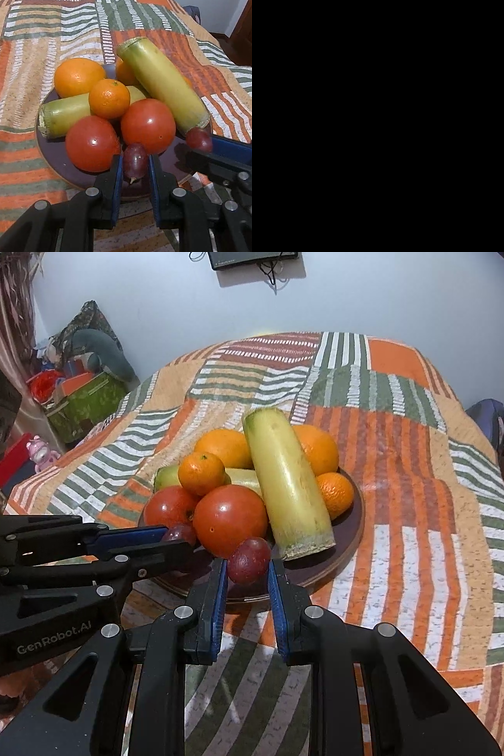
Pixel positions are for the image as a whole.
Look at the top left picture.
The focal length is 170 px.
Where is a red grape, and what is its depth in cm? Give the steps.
Position in the image: (135, 161)
Opposite edges: (134, 180), (136, 143)
Size in the image = sqrt((136 - 134)**2 + (180 - 143)**2) = 37 px
Actual size ~ 2.7 cm
Depth = focal length * actual size / size in the image = 170 * 2.7 / 37 = 12.4 cm
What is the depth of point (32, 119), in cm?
17.5
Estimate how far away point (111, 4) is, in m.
0.323
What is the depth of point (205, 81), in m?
0.246
